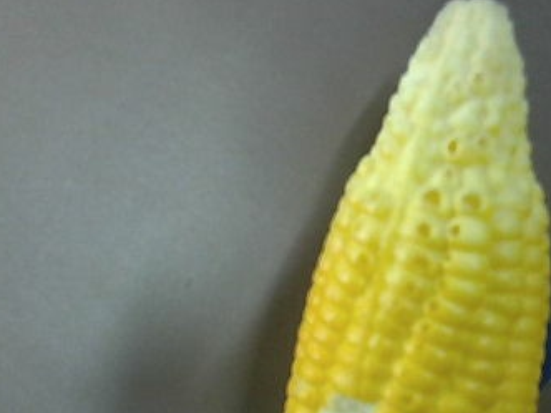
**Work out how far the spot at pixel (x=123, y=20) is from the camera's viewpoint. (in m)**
Approximately 0.156m.

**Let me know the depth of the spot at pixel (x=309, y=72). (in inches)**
Estimated at 6.2in.

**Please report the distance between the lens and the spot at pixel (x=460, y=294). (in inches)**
I'd estimate 4.6in.

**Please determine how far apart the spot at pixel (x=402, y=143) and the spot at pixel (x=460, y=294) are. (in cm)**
Approximately 2.6cm.

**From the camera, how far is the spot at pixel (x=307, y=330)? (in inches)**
Depth: 5.3in.

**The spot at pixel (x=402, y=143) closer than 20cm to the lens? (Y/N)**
Y.

